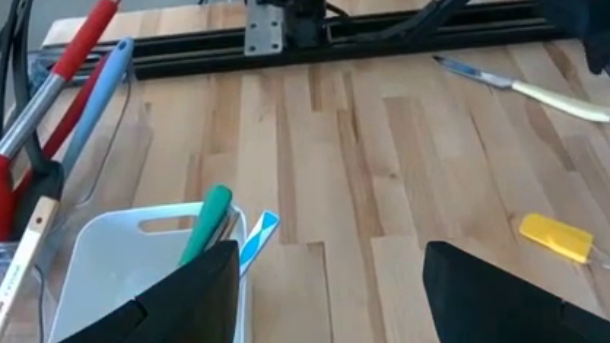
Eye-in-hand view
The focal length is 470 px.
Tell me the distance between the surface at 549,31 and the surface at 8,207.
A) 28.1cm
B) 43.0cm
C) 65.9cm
C

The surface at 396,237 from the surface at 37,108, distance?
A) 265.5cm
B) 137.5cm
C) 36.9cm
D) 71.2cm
C

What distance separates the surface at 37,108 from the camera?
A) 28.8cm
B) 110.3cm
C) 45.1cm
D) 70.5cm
C

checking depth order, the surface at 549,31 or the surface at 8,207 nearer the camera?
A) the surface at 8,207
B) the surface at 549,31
A

